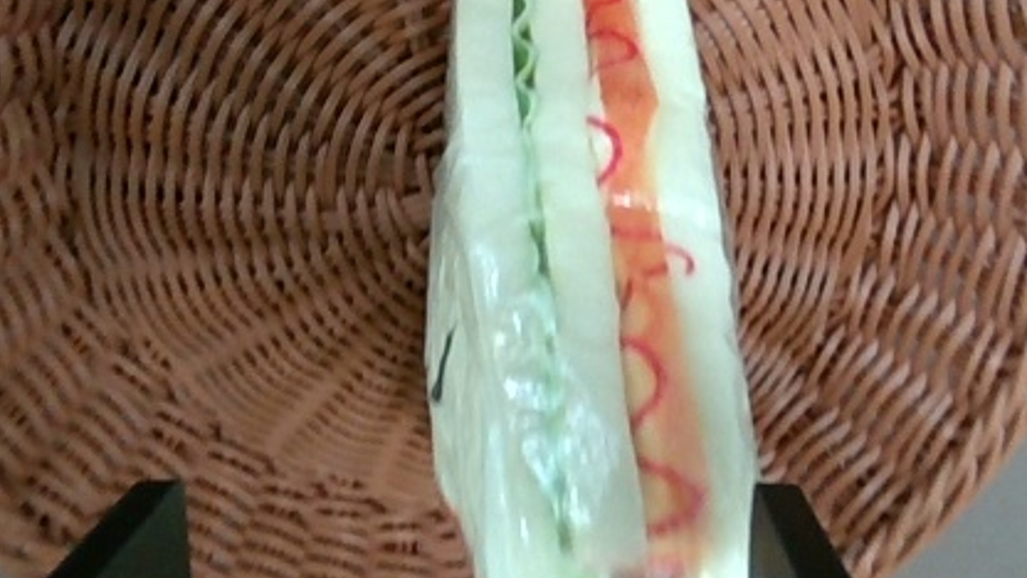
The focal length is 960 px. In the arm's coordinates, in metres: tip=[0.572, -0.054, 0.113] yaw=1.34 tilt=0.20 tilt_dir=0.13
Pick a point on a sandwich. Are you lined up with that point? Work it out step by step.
Sandwich: at (593, 329)
Where the gripper would land: (476, 497)
Offset right in the image ≈ 0.022 m
Offset up in the image ≈ 0.024 m
Image right, in the arm's axes = (cos(yaw), sin(yaw)) = (cos(1.34), sin(1.34)) = (0.229, 0.973)
Image up, in the arm's axes = (-sin(yaw), cos(yaw)) = (-0.973, 0.229)
Move = offset right × image right + offset up × image up = 0.022 × (0.229, 0.973) + 0.024 × (-0.973, 0.229) = (-0.018, 0.027) m
Target = tip + move = (0.572, -0.054) + (-0.018, 0.027) = (0.554, -0.027) m
Distance to move = √((-0.018)² + 0.027²) = 0.032 m
Lined up (within 0.02 m)? 0.032 ≥ 0.02, so no
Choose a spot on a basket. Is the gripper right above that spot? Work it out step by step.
Basket: at (119, 80)
Where the gripper would land: (476, 497)
Offset right in the image ≈ -0.083 m
Offset up in the image ≈ 0.052 m
Image right, in the arm's axes = (cos(yaw), sin(yaw)) = (cos(1.34), sin(1.34)) = (0.229, 0.973)
Image up, in the arm's axes = (-sin(yaw), cos(yaw)) = (-0.973, 0.229)
Move = offset right × image right + offset up × image up = -0.083 × (0.229, 0.973) + 0.052 × (-0.973, 0.229) = (-0.070, -0.069) m
Target = tip + move = (0.572, -0.054) + (-0.070, -0.069) = (0.502, -0.123) m
Distance to move = √((-0.070)² + (-0.069)²) = 0.098 m
Lined up (within 0.02 m)? 0.098 ≥ 0.02, so no
